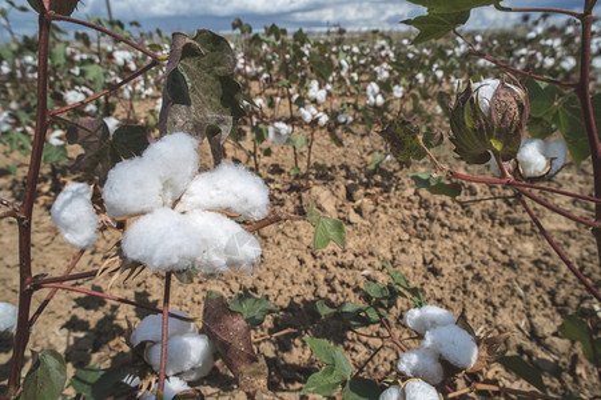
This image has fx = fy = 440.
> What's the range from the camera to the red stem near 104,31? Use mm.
Approximately 201 millimeters
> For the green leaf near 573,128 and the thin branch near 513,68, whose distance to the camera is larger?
The green leaf
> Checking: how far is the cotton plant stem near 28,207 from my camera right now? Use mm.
Approximately 228 millimeters
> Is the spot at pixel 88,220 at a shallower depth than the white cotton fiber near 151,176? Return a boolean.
False
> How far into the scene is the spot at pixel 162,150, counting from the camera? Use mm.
Approximately 187 millimeters
